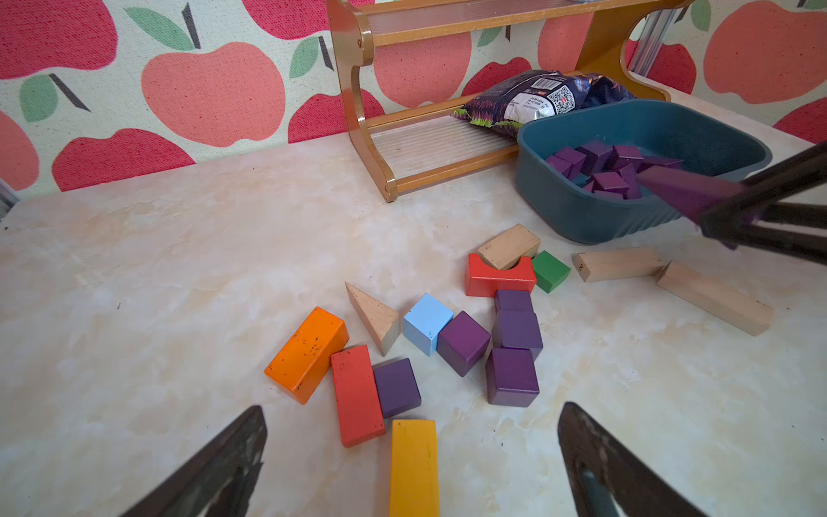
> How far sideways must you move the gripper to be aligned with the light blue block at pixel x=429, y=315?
1.7 cm right
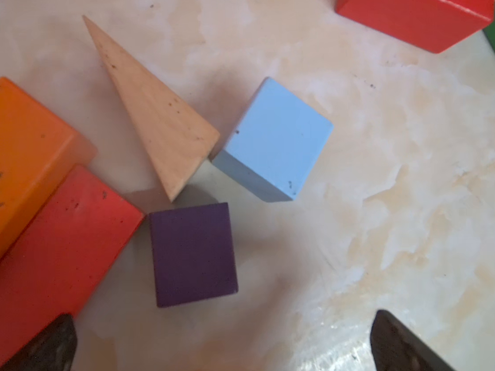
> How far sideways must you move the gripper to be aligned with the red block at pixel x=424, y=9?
8.9 cm right
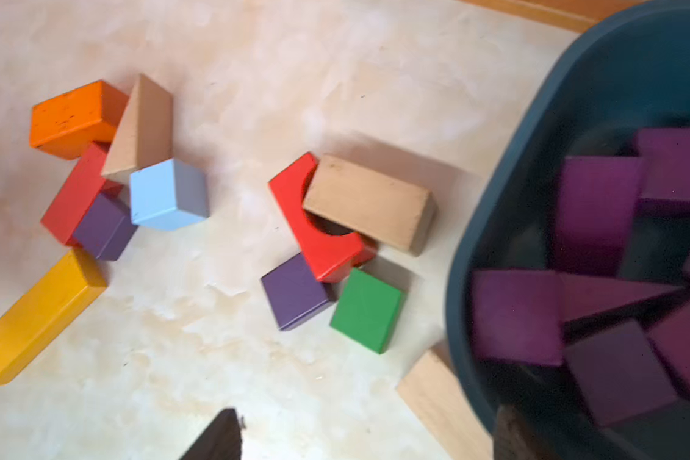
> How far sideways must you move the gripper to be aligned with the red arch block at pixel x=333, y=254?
1.6 cm left
